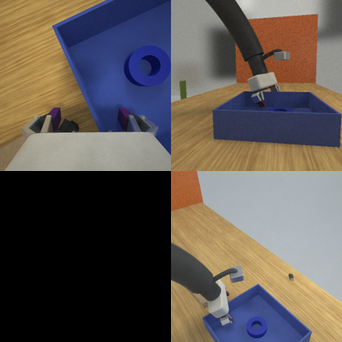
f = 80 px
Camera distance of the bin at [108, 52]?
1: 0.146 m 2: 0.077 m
1

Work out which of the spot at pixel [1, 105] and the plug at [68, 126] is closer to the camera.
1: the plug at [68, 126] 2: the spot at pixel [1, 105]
1

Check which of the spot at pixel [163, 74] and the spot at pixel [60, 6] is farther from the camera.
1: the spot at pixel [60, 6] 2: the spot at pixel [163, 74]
1

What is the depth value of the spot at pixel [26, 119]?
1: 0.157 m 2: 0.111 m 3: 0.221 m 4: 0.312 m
1

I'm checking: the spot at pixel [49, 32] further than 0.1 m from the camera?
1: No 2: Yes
2

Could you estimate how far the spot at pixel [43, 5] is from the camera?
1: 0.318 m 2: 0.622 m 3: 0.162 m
3

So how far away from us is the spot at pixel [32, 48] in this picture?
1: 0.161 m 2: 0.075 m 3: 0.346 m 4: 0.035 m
1

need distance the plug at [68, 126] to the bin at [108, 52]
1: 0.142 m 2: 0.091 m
1

